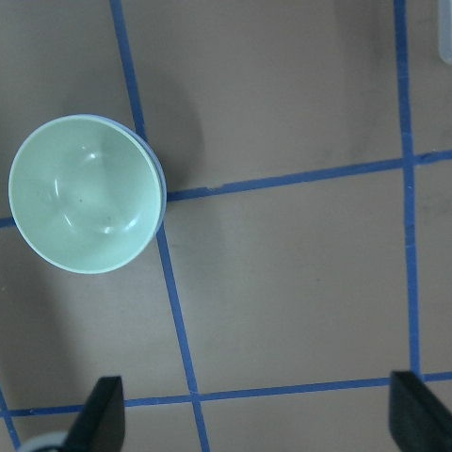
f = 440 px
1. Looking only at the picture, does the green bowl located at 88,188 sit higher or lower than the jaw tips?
higher
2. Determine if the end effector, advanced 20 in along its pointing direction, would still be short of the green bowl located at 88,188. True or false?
false
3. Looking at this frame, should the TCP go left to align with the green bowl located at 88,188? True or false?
true
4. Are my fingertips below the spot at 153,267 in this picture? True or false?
true
